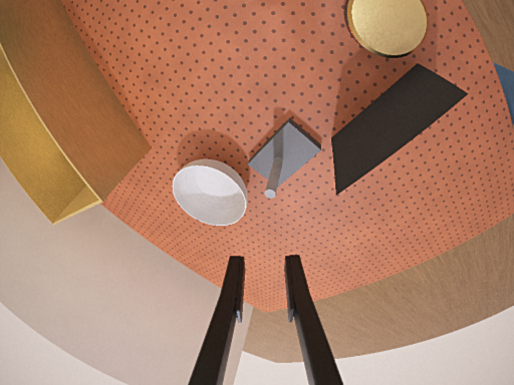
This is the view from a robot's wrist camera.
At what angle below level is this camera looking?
About 48 degrees
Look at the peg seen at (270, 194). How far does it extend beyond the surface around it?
About 6.8 centimeters
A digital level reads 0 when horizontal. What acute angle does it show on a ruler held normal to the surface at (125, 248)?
About 0 degrees
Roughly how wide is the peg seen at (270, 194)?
About 1.3 centimeters
